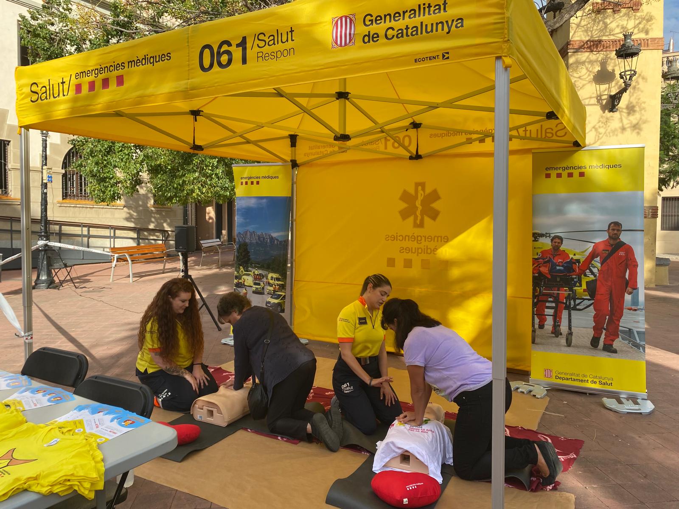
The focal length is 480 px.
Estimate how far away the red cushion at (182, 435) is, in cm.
352.5
